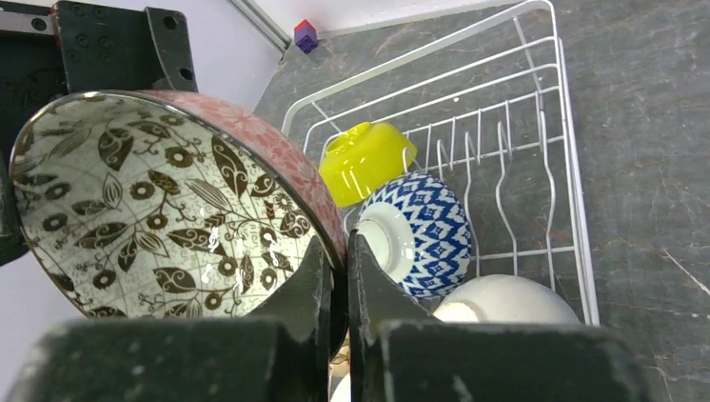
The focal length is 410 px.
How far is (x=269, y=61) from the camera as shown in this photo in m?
0.922

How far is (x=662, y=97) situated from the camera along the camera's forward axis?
1.190 ft

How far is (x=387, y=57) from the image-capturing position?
633mm

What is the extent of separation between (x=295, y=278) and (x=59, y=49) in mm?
184

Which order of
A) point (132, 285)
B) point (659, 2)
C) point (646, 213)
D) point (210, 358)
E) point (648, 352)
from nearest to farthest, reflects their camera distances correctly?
1. point (210, 358)
2. point (132, 285)
3. point (648, 352)
4. point (646, 213)
5. point (659, 2)

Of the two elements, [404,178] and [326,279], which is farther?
[404,178]

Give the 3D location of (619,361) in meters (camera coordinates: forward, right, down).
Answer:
(0.033, 0.021, 0.013)

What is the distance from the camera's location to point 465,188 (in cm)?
43.4

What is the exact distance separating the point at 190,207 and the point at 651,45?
44.0 cm

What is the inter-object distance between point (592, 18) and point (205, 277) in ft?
1.568

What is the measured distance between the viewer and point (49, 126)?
0.400 ft

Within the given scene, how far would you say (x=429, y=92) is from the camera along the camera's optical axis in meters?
0.542

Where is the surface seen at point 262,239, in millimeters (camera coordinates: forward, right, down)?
(167, -38, 16)

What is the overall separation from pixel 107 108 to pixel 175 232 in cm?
6.2

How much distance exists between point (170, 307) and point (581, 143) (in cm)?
37.5

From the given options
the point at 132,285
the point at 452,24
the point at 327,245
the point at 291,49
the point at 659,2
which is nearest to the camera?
the point at 327,245

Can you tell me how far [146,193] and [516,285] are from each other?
237 millimetres

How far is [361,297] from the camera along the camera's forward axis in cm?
8.8

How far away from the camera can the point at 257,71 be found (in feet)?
2.969

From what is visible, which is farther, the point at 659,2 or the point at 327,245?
the point at 659,2

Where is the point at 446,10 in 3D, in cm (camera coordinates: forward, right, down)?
(59.9, 13.4, -27.9)

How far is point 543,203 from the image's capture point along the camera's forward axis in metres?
0.384

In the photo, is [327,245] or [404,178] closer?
[327,245]
